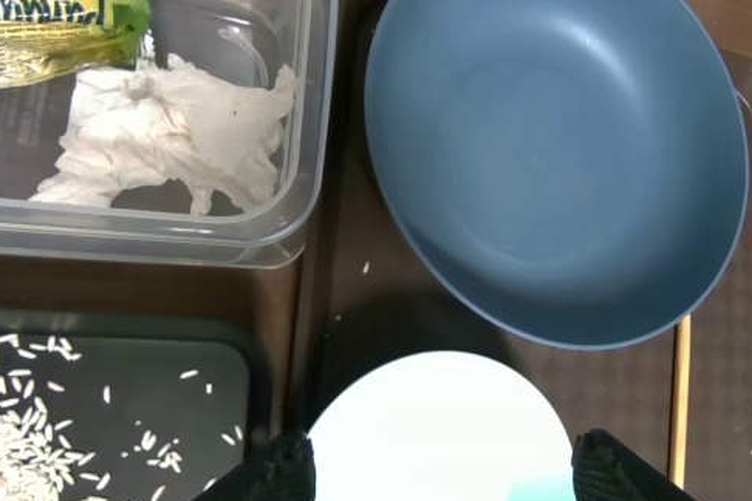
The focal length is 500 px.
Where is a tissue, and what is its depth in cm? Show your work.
Position in the image: (177, 130)
Endpoints: (161, 184), (172, 55)
Size in pixels = √((172 − 161)² + (184 − 55)²) = 129 px
True size ≈ 4.9 cm
Distance = focal length × true size ÷ size in pixels = 500 × 4.9 ÷ 129 = 19.0 cm
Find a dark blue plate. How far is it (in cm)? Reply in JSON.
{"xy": [554, 161], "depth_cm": 27.7}
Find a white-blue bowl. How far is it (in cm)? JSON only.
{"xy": [438, 433], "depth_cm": 23.7}
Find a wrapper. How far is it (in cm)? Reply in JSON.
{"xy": [36, 23], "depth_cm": 18.1}
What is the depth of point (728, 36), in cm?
34.0
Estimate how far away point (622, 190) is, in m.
0.291
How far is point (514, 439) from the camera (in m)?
0.233
